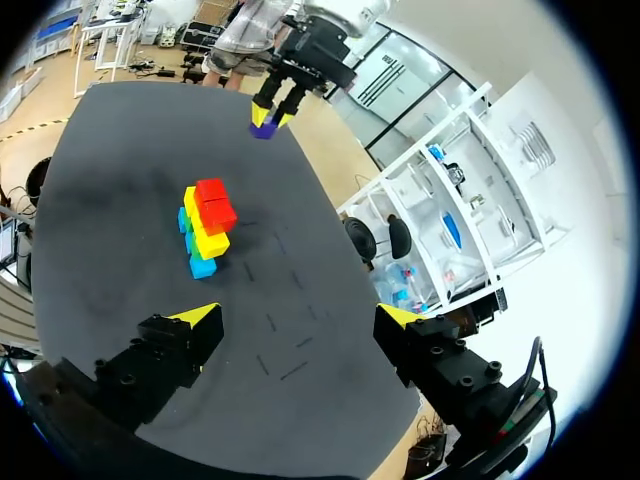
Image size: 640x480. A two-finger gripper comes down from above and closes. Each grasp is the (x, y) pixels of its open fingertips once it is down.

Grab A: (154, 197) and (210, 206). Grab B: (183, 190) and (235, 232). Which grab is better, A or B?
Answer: B

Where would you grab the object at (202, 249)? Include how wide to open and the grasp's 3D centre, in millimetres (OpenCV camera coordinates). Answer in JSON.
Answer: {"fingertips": [[176, 208], [242, 221]], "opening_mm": 88, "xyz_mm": [-120, -22, 242]}

